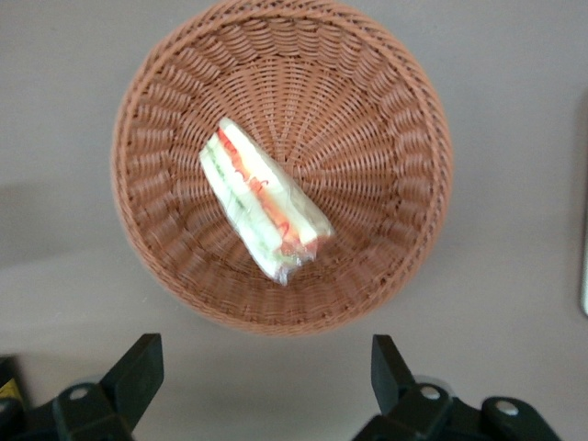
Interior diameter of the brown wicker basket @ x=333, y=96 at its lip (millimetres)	275
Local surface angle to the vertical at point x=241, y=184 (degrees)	47
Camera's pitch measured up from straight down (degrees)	14
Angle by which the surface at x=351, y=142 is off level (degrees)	3
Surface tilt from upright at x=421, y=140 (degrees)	25
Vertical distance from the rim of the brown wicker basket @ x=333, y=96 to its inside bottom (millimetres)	44
